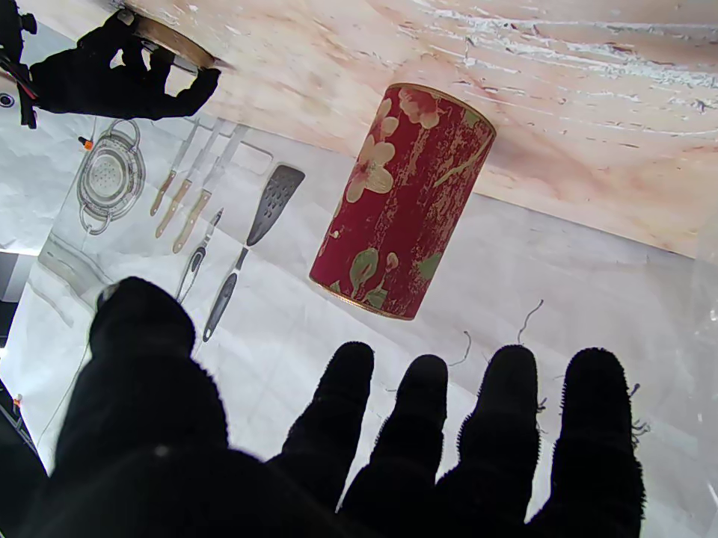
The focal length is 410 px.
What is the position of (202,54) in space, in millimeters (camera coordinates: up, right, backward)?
(236, -173, -463)

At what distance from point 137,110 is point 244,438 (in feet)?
1.68

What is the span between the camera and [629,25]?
0.530 feet

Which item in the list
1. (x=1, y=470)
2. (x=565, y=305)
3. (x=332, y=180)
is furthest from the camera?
(x=1, y=470)

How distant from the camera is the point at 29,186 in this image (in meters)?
2.71

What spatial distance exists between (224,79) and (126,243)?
613mm

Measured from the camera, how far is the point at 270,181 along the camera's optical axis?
0.80 meters

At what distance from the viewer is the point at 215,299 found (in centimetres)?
79.0

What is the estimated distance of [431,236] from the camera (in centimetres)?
32.1

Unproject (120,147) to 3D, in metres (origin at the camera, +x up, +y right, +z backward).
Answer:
(0.311, -0.610, -1.076)

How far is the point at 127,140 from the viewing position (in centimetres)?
107.2

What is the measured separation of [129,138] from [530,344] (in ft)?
3.50

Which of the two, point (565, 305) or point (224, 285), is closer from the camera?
point (565, 305)

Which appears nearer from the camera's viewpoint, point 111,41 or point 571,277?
point 111,41

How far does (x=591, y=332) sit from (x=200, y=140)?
2.894ft

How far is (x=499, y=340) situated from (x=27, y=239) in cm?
329.6

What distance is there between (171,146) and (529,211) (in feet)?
2.80

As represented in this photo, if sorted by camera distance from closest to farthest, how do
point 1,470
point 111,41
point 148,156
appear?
point 111,41, point 148,156, point 1,470

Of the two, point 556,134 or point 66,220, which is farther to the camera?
point 66,220

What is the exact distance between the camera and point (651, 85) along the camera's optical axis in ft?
0.62

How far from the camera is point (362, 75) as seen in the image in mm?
335

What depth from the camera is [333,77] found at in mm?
368

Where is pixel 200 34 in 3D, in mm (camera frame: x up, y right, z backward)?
(235, -159, -421)
